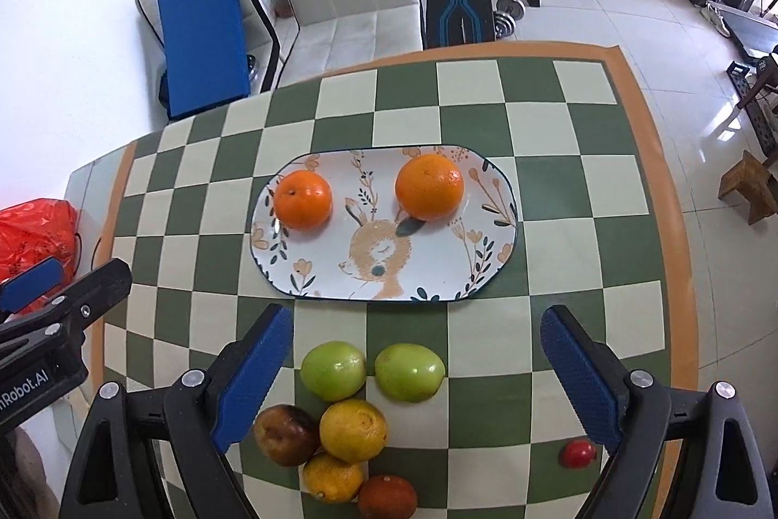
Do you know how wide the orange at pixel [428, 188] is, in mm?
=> 61
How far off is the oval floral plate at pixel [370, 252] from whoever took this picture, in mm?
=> 335
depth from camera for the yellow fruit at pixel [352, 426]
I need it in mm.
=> 239
